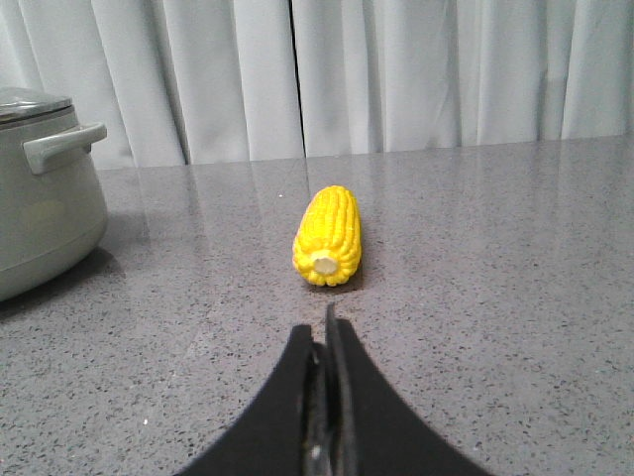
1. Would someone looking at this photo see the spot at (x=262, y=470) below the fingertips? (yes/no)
yes
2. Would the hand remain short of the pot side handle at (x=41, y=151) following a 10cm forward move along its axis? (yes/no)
yes
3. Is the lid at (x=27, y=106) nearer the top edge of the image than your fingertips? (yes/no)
yes
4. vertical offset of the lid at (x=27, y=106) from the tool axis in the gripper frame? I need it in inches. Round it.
up 1in
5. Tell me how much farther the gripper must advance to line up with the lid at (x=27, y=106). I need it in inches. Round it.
11in
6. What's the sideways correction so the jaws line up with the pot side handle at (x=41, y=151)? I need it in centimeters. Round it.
left 21cm
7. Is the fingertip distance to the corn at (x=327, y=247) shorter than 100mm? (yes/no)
no
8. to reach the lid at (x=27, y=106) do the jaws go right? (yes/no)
no
